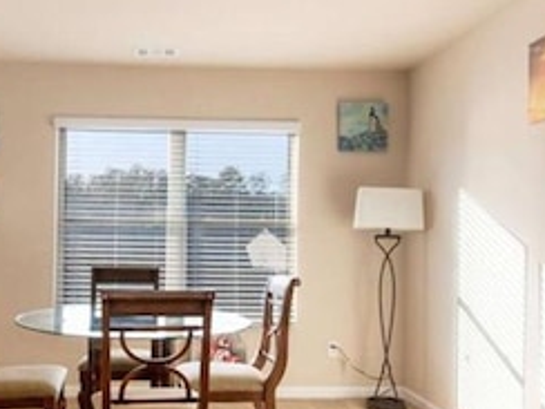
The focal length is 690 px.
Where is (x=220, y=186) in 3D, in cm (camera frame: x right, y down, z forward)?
(-41, -13, 511)

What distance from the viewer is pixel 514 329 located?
12.2 ft

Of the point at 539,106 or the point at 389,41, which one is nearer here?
the point at 539,106

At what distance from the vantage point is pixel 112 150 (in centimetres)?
498

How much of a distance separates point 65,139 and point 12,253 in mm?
911

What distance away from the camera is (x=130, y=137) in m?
5.00

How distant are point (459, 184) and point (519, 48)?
95cm

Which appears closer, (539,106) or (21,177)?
(539,106)

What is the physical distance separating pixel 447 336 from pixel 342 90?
1.89 meters

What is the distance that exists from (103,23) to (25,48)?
820 mm

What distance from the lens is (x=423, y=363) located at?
4.84m

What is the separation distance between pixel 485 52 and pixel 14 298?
135 inches

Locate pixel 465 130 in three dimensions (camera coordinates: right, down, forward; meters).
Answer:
(1.12, -0.43, 4.34)

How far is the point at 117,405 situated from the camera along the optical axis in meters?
2.76

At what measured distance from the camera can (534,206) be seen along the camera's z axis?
3563 mm

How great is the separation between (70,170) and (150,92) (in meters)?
0.82

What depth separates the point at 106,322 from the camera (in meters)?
2.58

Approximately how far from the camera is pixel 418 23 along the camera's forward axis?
4.13 metres

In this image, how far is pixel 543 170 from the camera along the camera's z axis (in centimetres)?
349

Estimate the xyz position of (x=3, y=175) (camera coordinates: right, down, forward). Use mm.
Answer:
(-1936, -208, 4752)

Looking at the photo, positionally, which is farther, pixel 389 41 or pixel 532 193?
pixel 389 41
